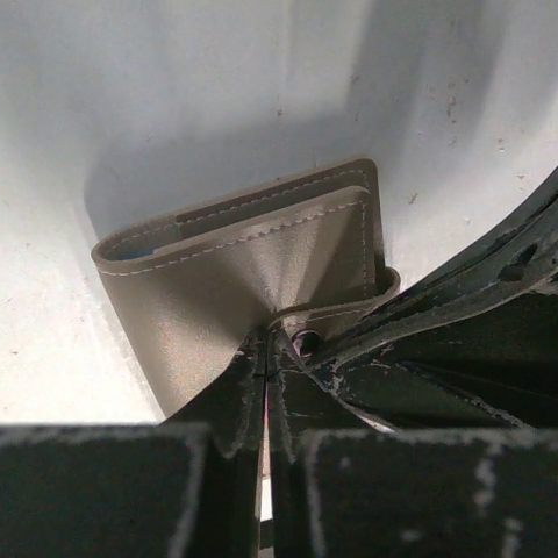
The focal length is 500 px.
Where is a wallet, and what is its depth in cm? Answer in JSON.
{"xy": [264, 258], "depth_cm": 13.2}
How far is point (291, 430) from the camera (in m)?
0.077
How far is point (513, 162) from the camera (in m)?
0.159
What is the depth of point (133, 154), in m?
0.122
